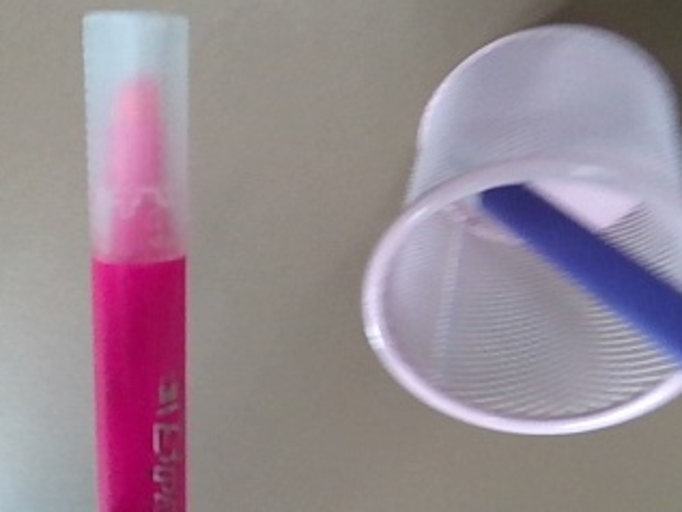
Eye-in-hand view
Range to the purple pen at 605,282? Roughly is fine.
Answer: 0.22 m
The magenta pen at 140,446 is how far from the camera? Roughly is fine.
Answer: 0.12 m
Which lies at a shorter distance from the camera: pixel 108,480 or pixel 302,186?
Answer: pixel 108,480
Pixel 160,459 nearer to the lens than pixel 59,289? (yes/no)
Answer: yes
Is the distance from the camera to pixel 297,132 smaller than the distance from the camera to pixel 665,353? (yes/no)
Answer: no
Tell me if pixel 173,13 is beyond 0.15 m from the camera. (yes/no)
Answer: yes
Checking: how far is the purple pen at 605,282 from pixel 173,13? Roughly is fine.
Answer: 0.18 m
